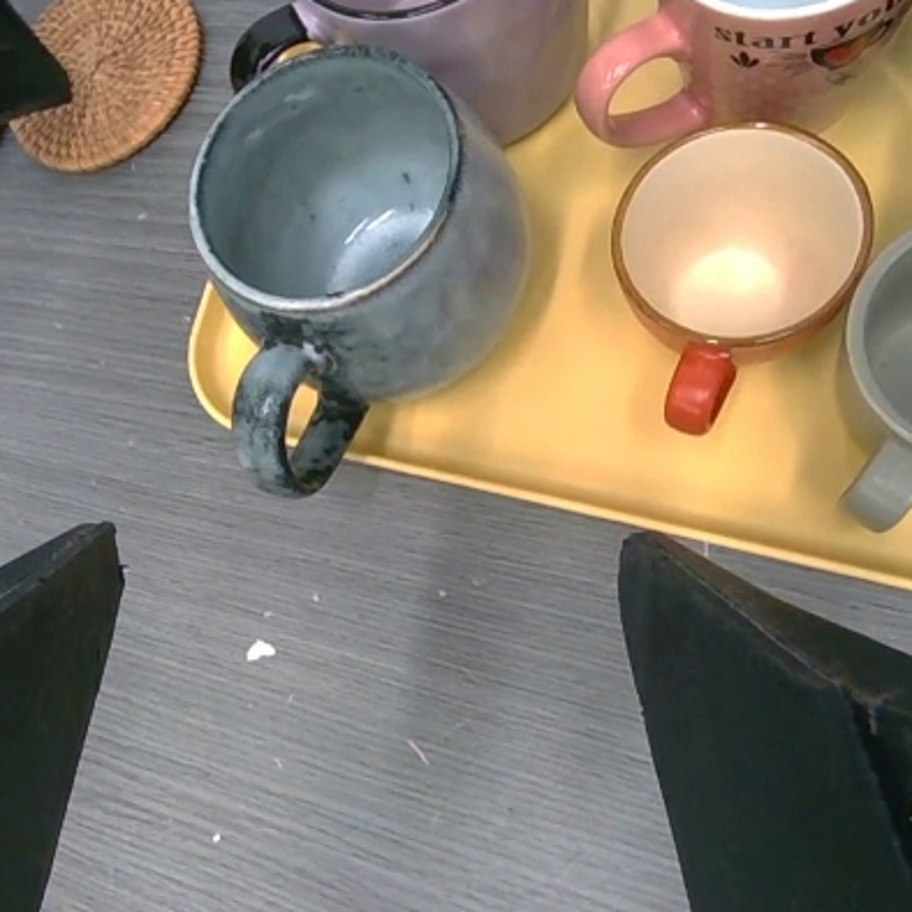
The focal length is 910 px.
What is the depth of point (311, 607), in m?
0.31
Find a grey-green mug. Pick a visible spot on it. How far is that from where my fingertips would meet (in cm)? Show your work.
Where the fingertips would meet: pixel (365, 547), depth ≈ 14.9 cm
Grey-green mug: pixel (355, 223), depth ≈ 32.4 cm
Forward = object depth - fingertip depth = 32.4 - 14.9 = 17.5 cm
Right of the fingertips ≈ -0.6 cm
Down from the fingertips ≈ -9.5 cm
Distance = sqrt(forward^2 + right^2 + down^2) = sqrt(17.5^2 + (-0.6)^2 + (-9.5)^2) = 19.9 cm
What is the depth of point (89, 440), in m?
0.36
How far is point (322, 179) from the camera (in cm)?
30.9
